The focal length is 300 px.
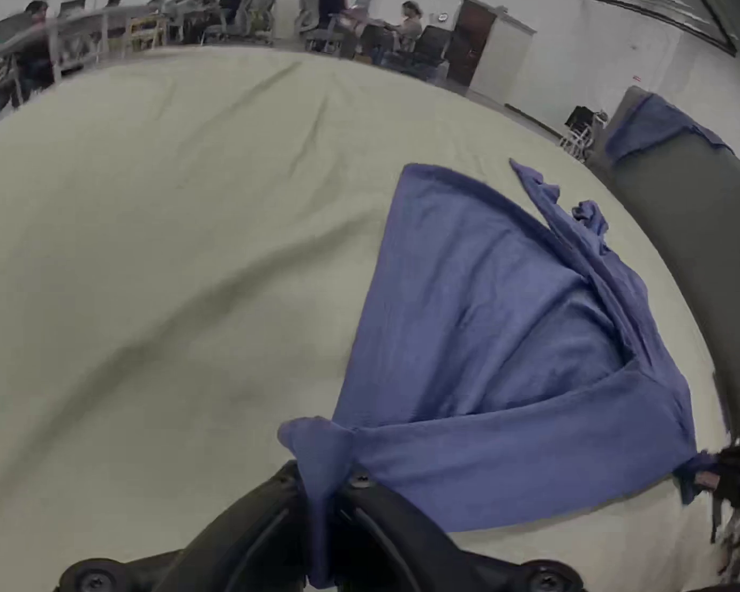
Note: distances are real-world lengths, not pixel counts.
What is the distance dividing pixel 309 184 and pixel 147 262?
16.1 cm

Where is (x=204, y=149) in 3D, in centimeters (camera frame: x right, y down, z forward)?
(-16.9, -16.4, 27.2)

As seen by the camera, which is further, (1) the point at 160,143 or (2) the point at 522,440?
(1) the point at 160,143

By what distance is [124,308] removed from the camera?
142mm

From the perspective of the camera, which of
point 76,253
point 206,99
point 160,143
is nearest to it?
point 76,253

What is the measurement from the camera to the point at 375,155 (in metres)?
0.353

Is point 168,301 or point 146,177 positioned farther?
point 146,177

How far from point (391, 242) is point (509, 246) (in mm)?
141

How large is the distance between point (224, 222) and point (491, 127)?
2.645 feet

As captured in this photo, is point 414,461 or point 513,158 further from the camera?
point 513,158

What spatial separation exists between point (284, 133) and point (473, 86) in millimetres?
7367

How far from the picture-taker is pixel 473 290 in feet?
0.813

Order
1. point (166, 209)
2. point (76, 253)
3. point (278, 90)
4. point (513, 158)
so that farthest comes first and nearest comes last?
point (513, 158) > point (278, 90) > point (166, 209) > point (76, 253)

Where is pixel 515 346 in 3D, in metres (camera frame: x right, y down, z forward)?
(0.117, 0.037, 0.226)

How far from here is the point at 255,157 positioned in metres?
0.282

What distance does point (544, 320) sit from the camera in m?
0.254

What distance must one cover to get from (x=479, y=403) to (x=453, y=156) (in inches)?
14.96

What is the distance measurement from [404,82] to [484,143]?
1.539ft

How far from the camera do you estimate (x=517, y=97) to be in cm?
565.2

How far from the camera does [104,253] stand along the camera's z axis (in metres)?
0.161

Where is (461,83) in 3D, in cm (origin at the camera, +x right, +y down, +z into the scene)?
(219.7, -468.0, 562.7)

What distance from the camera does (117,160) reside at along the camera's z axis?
22.9 centimetres

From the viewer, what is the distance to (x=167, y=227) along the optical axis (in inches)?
7.52
